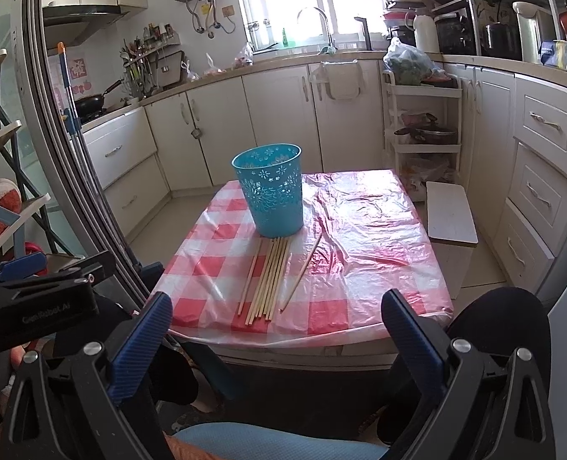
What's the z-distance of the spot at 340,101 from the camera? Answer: approximately 47.6 inches
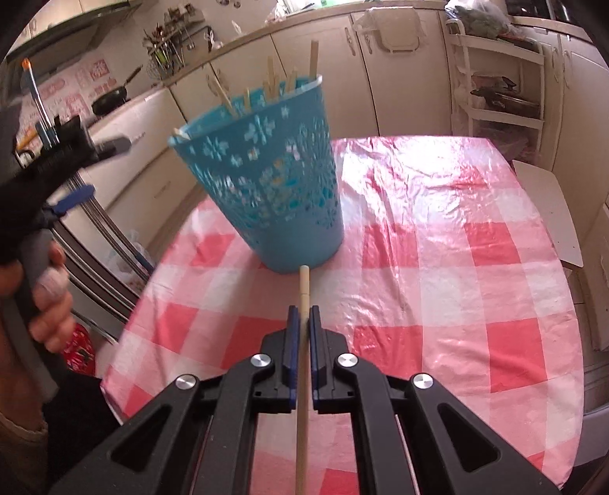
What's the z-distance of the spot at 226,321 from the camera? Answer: approximately 8.7 inches
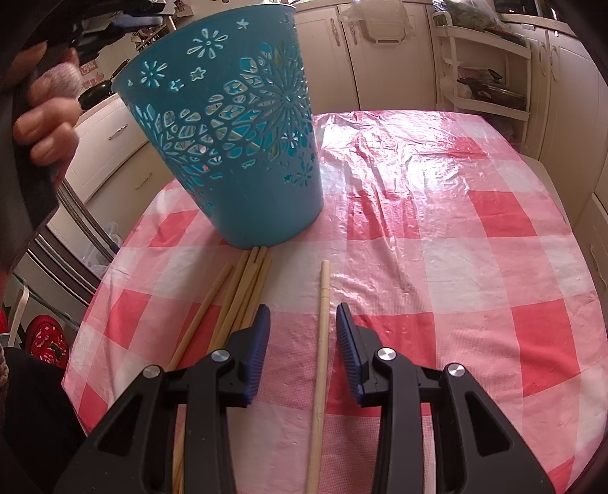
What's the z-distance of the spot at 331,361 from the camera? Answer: approximately 4.5 inches
